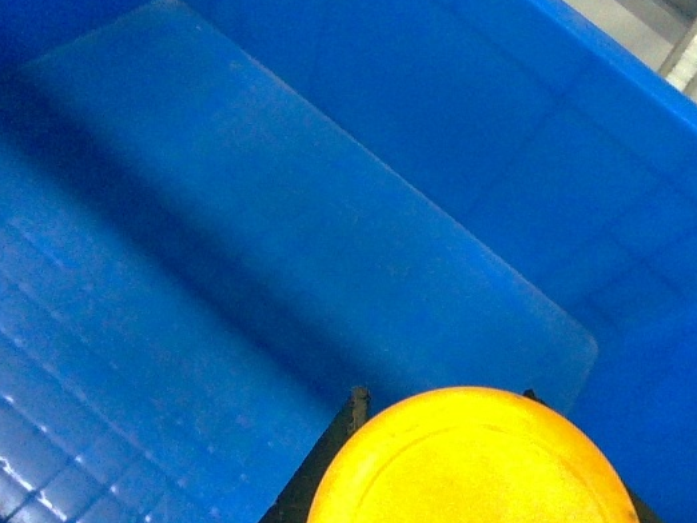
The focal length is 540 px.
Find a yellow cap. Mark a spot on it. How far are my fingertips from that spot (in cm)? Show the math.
Where the fingertips would meet: pixel (441, 414), depth ≈ 10.1 cm
Yellow cap: pixel (480, 498), depth ≈ 6.5 cm
Ahead = object depth - fingertip depth = 6.5 - 10.1 = -3.6 cm
Right of the fingertips ≈ 0.1 cm
Down from the fingertips ≈ 0.2 cm
Total distance = √(ahead² + right² + down²) = √((-3.6)² + 0.1² + 0.2²) = 3.6 cm
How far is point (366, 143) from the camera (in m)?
0.366
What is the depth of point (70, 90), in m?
0.331
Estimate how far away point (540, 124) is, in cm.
27.1
